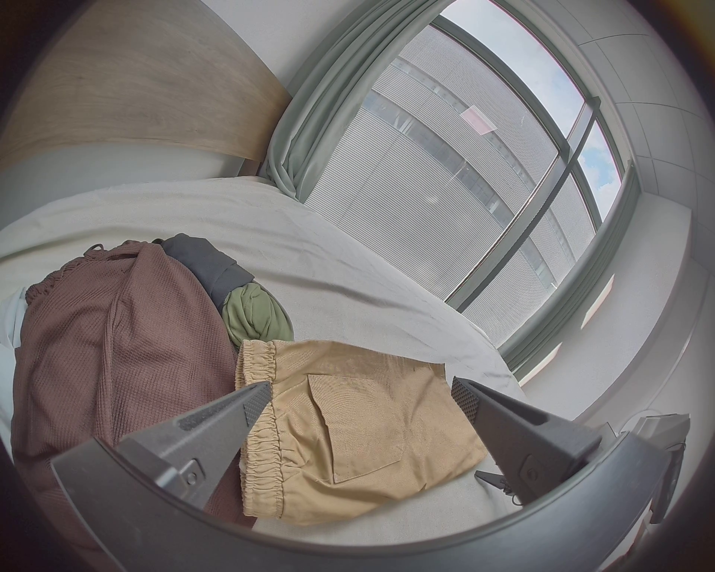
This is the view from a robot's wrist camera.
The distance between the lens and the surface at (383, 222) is 1195 millimeters.
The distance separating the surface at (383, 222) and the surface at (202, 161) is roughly 1014 millimeters.
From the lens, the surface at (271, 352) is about 171 millimeters away.
